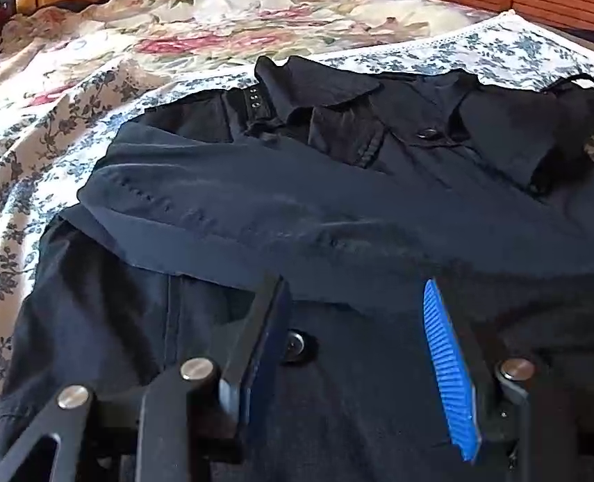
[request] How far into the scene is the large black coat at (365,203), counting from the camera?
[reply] 29.2 centimeters
